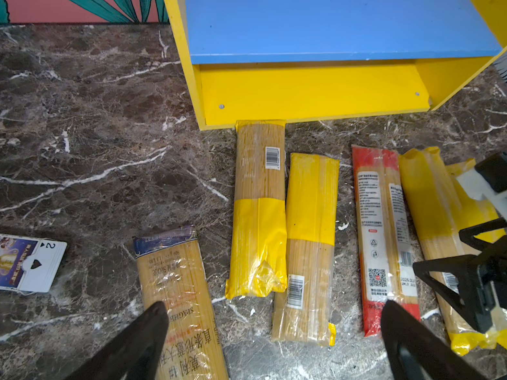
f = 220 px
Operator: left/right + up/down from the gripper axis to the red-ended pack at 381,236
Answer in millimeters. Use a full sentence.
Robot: In the gripper's frame, pointing the fingers straight at the red-ended pack at 381,236 calls for a shift of 169 millimeters to the right and 126 millimeters down.
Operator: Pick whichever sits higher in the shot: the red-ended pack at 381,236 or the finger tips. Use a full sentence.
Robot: In the shot, the red-ended pack at 381,236 appears higher than the finger tips.
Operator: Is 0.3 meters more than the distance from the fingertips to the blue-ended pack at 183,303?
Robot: Yes
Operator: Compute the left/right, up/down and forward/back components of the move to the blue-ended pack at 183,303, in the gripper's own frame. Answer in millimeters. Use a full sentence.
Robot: Measured from the fingertips in the gripper frame, the blue-ended pack at 183,303 lies 111 millimeters to the left, 153 millimeters down and 119 millimeters forward.
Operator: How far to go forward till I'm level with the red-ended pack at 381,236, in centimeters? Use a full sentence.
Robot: Counting only the direction the gripper points, the red-ended pack at 381,236 is ahead of the jaw tips by 20.9 centimeters.
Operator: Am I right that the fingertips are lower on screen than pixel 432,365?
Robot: No.
